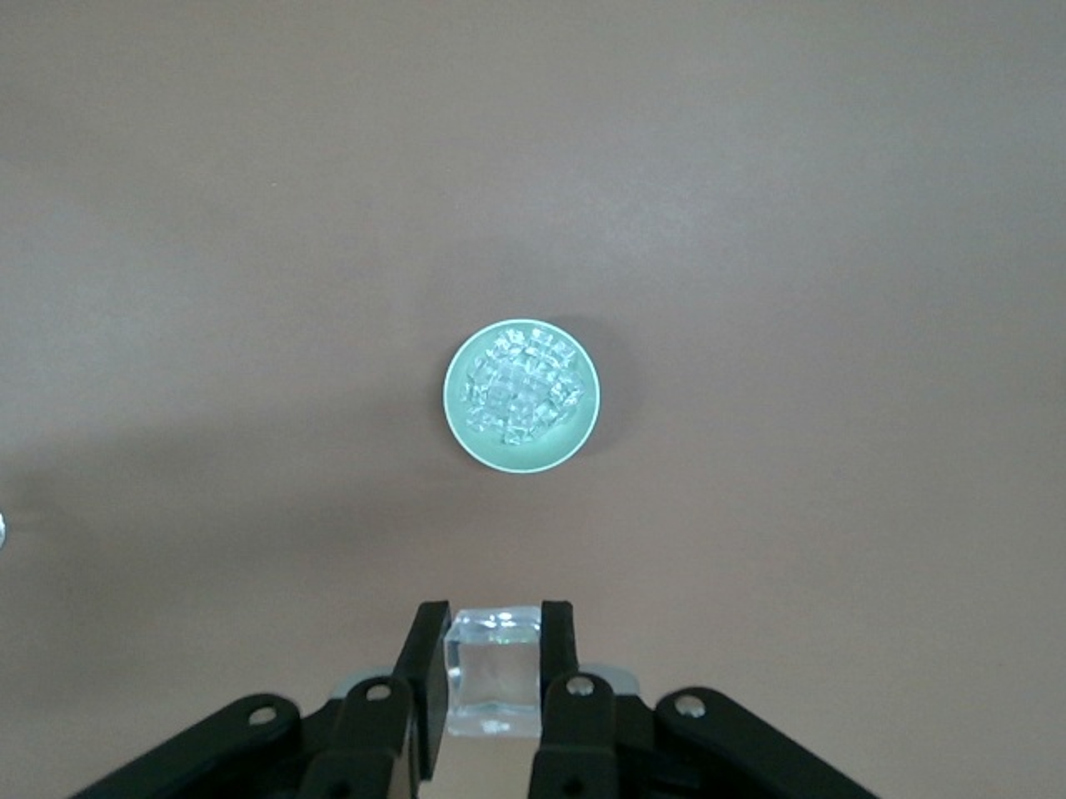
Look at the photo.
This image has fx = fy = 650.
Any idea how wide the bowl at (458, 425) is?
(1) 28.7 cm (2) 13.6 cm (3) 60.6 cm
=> 2
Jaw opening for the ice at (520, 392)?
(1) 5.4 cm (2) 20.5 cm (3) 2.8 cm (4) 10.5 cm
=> 4
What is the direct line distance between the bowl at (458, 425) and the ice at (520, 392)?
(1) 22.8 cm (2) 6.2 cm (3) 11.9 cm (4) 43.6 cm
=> 2
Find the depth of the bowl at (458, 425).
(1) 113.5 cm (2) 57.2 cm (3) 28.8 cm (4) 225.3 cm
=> 2
